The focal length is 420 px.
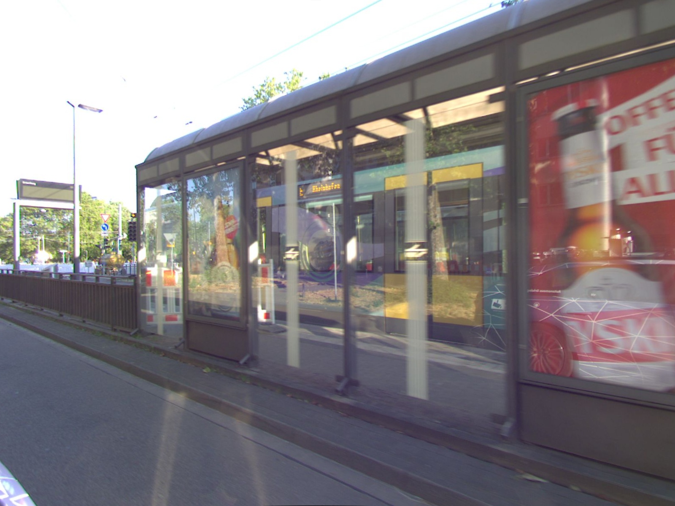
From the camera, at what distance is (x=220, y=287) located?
4796 millimetres

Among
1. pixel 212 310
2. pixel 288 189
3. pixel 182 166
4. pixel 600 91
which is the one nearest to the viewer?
pixel 600 91

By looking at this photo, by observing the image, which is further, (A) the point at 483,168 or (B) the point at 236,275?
(A) the point at 483,168

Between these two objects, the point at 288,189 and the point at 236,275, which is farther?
the point at 236,275

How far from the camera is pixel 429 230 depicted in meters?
3.16

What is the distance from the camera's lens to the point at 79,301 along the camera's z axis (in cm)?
782

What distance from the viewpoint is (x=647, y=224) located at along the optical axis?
90.9 inches

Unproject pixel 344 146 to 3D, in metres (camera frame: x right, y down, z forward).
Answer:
(0.06, -0.88, 3.60)

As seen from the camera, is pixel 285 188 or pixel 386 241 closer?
pixel 386 241

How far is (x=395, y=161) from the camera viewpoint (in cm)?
520

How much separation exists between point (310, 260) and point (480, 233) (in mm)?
3060

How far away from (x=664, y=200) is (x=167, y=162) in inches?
213

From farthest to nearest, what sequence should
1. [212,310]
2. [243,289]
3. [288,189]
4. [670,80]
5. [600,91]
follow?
[212,310]
[243,289]
[288,189]
[600,91]
[670,80]

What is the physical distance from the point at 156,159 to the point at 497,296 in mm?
5018

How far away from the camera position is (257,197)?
4.41 metres

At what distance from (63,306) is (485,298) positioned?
8.18 metres

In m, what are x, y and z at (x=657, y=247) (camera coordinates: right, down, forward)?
(1.67, -0.03, 2.28)

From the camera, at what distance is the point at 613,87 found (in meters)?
2.42

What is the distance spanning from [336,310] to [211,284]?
105 inches

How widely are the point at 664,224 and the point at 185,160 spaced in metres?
4.88

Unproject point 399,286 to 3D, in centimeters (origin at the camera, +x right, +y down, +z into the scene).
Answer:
(93, 49, 636)

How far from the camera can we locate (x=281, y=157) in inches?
190

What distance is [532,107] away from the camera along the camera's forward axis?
2.64m
